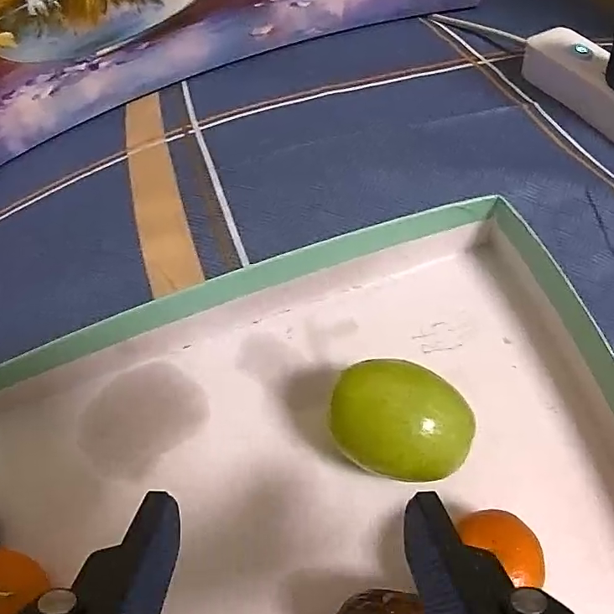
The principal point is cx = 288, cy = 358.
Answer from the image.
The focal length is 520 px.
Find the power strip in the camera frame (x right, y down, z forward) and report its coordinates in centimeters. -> (16.8, -18.9, 24.0)
